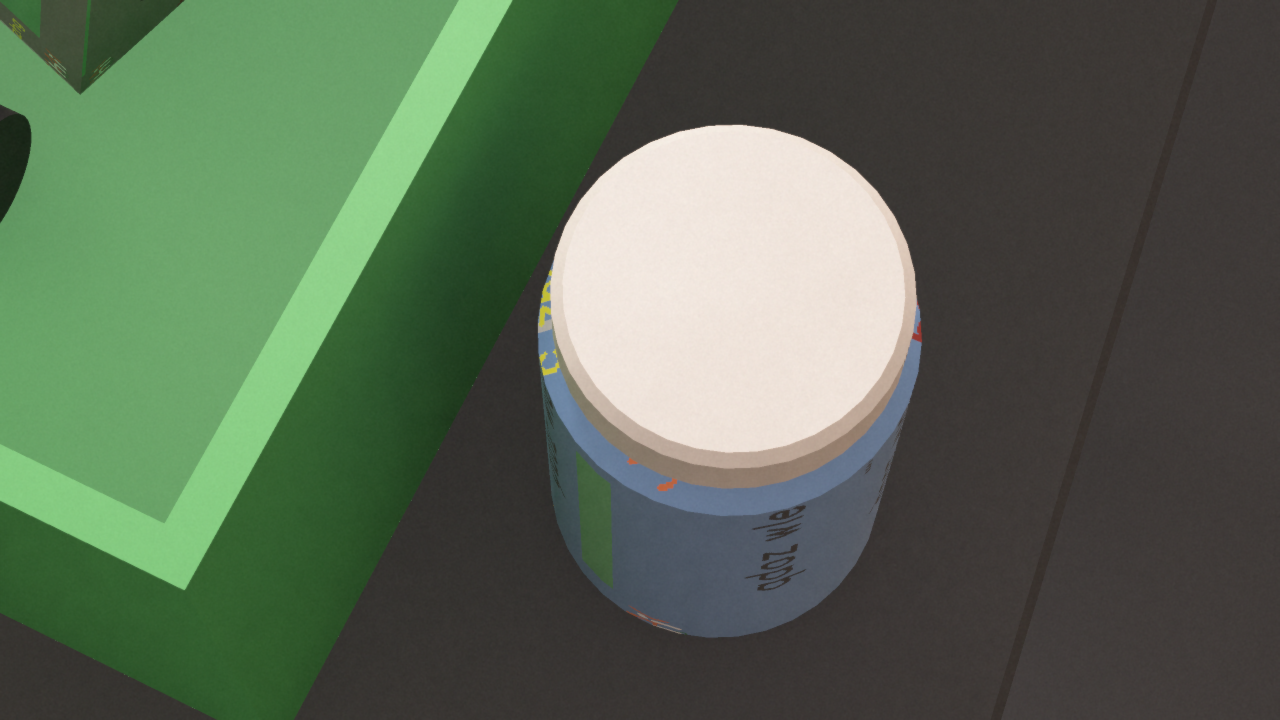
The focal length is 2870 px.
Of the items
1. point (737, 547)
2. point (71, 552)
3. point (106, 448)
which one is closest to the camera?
point (71, 552)

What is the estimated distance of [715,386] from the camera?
45.0 centimetres

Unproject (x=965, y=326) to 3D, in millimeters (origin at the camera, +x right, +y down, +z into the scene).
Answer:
(65, -7, 570)

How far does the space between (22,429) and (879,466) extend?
0.178 meters

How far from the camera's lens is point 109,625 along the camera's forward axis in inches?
19.59

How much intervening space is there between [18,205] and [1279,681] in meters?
0.816

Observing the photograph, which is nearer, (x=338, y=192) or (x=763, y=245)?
(x=763, y=245)

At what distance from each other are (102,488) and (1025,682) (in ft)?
2.513

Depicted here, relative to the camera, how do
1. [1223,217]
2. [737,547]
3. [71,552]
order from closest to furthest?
1. [71,552]
2. [737,547]
3. [1223,217]

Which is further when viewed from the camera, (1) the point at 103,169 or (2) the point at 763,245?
(1) the point at 103,169

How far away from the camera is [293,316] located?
17.42 inches

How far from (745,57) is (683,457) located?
6.36 inches

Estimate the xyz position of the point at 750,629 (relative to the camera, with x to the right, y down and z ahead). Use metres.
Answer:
(0.021, 0.051, 0.540)

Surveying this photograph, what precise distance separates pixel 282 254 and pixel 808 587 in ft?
0.420

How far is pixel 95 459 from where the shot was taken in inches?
21.93

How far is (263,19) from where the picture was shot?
58.8 centimetres

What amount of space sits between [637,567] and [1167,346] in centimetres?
83.9

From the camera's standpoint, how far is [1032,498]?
55.8cm

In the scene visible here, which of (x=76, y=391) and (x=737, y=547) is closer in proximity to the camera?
(x=737, y=547)

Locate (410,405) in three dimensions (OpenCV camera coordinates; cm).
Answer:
(-4.2, 0.8, 52.0)

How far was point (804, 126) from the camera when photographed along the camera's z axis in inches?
22.99

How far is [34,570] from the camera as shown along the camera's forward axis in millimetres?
480

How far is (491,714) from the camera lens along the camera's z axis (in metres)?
0.544
